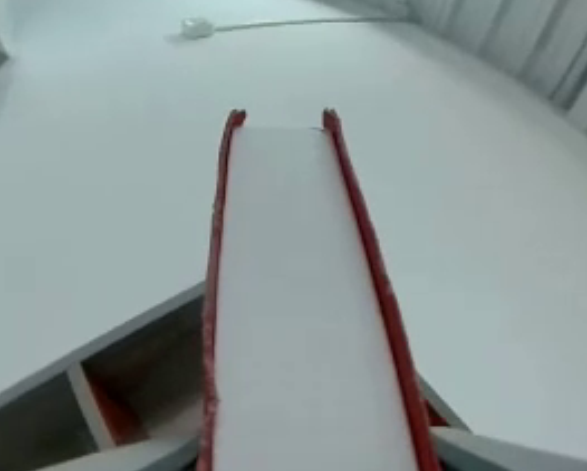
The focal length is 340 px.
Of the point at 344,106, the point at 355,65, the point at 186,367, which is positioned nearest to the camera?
the point at 186,367

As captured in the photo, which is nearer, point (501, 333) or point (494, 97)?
point (501, 333)

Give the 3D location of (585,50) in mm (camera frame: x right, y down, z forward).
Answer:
(1258, -845, 1076)

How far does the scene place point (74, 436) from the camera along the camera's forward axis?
29.7cm

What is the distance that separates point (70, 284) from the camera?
0.431m

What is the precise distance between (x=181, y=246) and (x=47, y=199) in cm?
28.5

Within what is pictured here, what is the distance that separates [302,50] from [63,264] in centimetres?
101.6

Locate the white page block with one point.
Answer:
[318,353]

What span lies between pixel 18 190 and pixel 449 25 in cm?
202.0

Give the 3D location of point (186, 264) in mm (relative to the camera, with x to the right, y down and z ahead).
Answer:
(-154, 41, 473)

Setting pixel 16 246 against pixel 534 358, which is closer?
pixel 534 358

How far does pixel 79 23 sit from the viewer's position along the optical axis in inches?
47.71

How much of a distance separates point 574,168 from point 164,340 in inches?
45.32

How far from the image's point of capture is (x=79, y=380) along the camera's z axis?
227mm

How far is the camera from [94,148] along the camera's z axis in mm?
637

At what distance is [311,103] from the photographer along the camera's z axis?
2.724 feet

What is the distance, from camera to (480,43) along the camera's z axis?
4.875ft

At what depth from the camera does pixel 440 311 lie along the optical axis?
0.456m
